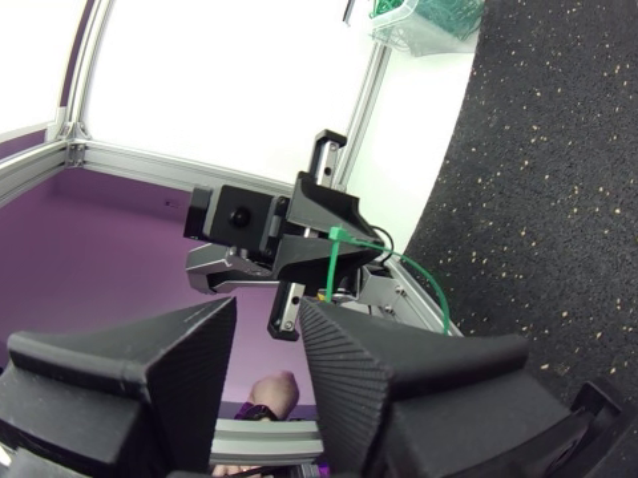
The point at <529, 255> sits 11.9 inches from the camera.
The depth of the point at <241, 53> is 25.0 inches.
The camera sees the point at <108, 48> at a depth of 20.1 inches.
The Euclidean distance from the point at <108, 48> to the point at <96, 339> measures 33.0 inches.
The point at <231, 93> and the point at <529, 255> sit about 28.2 inches from each other.
